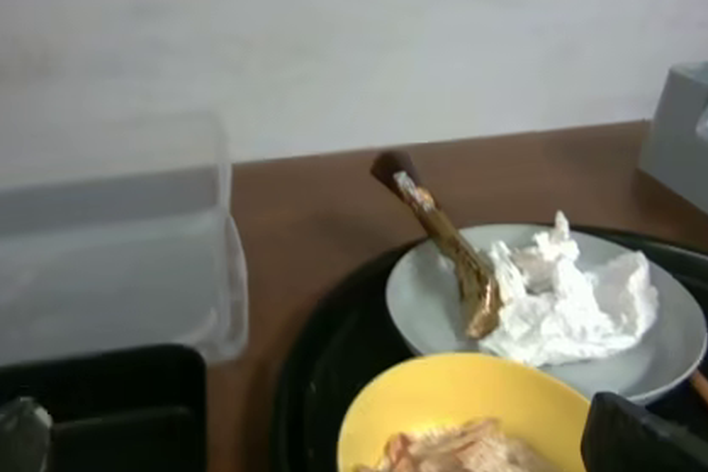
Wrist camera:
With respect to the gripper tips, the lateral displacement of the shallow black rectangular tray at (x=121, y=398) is 4 inches to the left.
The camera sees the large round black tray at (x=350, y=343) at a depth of 14 inches.
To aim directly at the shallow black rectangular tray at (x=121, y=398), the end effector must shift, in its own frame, down.
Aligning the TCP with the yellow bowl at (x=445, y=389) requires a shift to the right.
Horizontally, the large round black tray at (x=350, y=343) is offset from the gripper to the right.
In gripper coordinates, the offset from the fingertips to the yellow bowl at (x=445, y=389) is 3 inches to the right, 5 inches down and 6 inches forward.
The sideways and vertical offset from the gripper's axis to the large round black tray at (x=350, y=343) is 1 inch to the right and 6 inches down.
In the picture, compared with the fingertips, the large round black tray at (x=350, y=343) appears higher.
